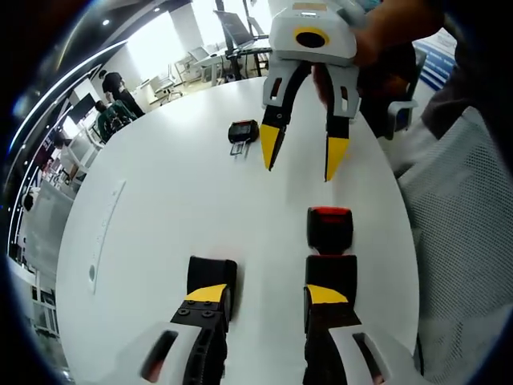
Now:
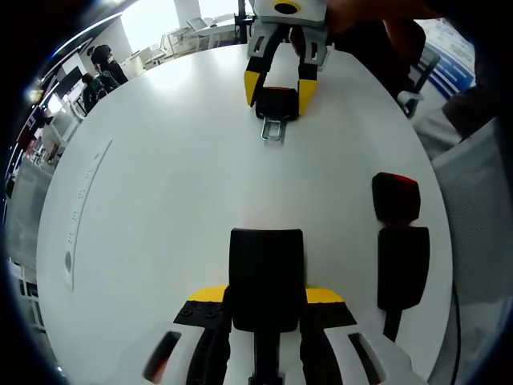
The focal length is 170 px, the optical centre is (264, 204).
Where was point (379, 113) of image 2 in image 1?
hidden
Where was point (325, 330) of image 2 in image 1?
on the gripper
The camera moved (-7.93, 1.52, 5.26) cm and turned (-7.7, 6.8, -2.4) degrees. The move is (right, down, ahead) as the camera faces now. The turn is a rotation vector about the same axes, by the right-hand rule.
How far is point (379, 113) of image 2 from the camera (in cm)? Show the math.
Same point in image 1: hidden, so can't triangulate
Estimated depth ≈ 19.4 cm
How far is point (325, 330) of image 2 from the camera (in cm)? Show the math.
Same point in image 1: it moves with the camera, so can't triangulate
Estimated depth ≈ 5.3 cm
